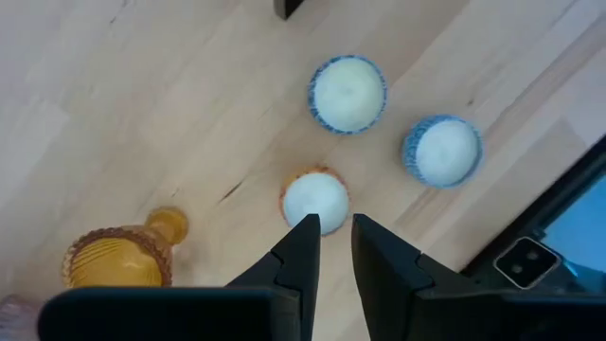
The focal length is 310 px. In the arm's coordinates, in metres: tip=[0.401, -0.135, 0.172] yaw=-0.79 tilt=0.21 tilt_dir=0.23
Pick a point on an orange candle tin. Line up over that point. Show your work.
Orange candle tin: at (315, 198)
Going straight down, the gripper lands at: (296, 162)
Error right in the image ≈ 0.012 m
Error up in the image ≈ -0.025 m
Image right, in the arm's axes = (cos(yaw), sin(yaw)) = (cos(-0.79), sin(-0.79)) = (0.704, -0.710)
Image up, in the arm's axes = (-sin(yaw), cos(yaw)) = (0.710, 0.704)
Move = error right · image right + error up · image up = 0.012 · (0.704, -0.710) + (-0.025) · (0.710, 0.704) = (-0.009, -0.026) m
Target = tip + move = (0.401, -0.135) + (-0.009, -0.026) = (0.392, -0.161) m
Distance to move = √((-0.009)² + (-0.026)²) = 0.028 m
Lined up before the move (within 0.02 m)? 0.028 ≥ 0.02, so no
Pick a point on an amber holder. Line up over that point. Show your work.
Amber holder: at (119, 256)
Going straight down, the gripper lands at: (296, 162)
Error right in the image ≈ -0.121 m
Error up in the image ≈ -0.047 m
Image right, in the arm's axes = (cos(yaw), sin(yaw)) = (cos(-0.79), sin(-0.79)) = (0.704, -0.710)
Image up, in the arm's axes = (-sin(yaw), cos(yaw)) = (0.710, 0.704)
Move = error right · image right + error up · image up = -0.121 · (0.704, -0.710) + (-0.047) · (0.710, 0.704) = (-0.119, 0.053) m
Target = tip + move = (0.401, -0.135) + (-0.119, 0.053) = (0.282, -0.082) m
Distance to move = √((-0.119)² + 0.053²) = 0.130 m
Lined up before the move (within 0.02 m)? 0.130 ≥ 0.02, so no
